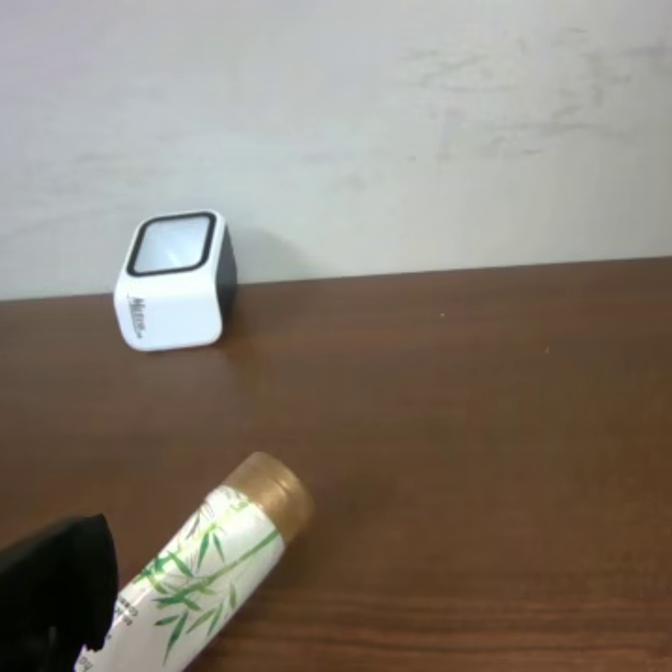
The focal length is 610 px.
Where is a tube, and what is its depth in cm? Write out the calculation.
Location: (191, 587)
Opposite edges: (162, 551), (233, 615)
Apparent size = sqrt((233 - 162)^2 + (615 - 551)^2) = 96 px
True size ≈ 4.3 cm
Depth = focal length * true size / apparent size = 610 * 4.3 / 96 = 27.3 cm
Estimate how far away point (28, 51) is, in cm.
55.7
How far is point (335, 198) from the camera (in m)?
0.60
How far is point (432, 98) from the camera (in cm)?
55.3
